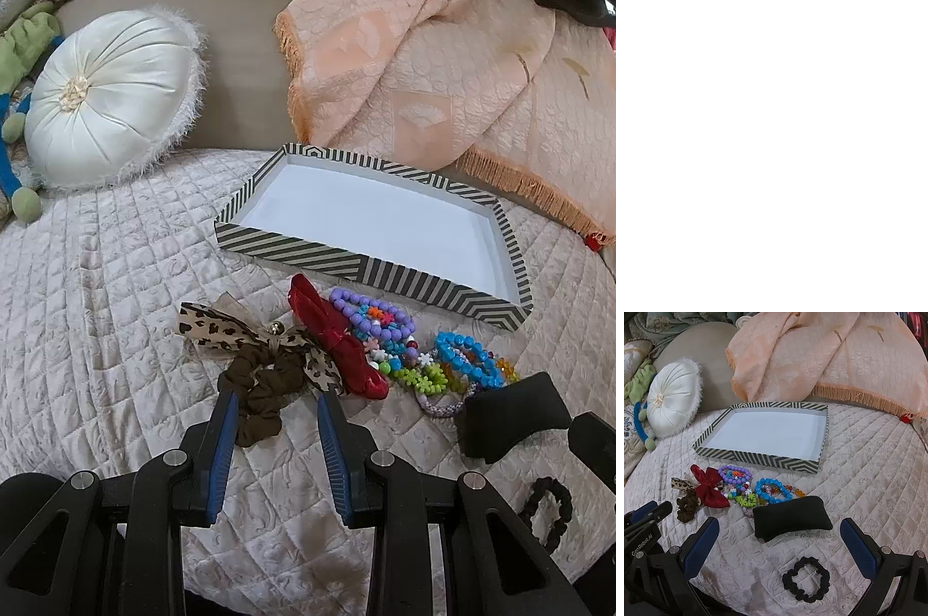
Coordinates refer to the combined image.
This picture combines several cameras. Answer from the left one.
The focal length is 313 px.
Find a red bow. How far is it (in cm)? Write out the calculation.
Pixel: (330, 329)
Edge pixels: (293, 276), (376, 398)
Size in pixels = sqrt((376 - 293)^2 + (398 - 276)^2) = 148 px
Actual size ≈ 9.5 cm
Distance = focal length * actual size / size in pixels = 313 * 9.5 / 148 = 20.1 cm
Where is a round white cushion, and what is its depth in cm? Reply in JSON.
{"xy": [103, 97], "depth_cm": 33.9}
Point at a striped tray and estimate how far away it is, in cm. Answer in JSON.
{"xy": [294, 248], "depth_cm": 28.1}
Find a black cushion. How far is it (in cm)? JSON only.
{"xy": [506, 416], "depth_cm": 16.5}
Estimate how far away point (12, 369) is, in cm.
23.3
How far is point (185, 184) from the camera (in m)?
0.418
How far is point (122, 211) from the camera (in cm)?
38.2
